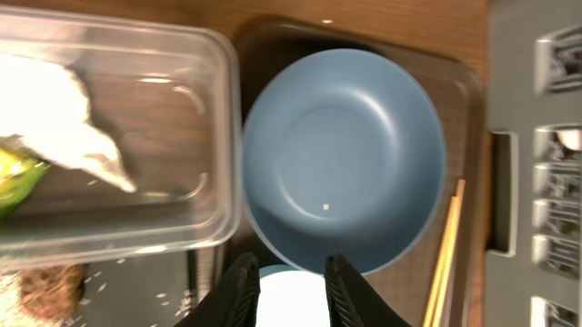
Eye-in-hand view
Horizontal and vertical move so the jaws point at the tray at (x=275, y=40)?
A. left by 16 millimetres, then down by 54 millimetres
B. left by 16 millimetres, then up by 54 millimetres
B

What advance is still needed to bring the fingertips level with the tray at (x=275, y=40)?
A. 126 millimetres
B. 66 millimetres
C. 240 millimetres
C

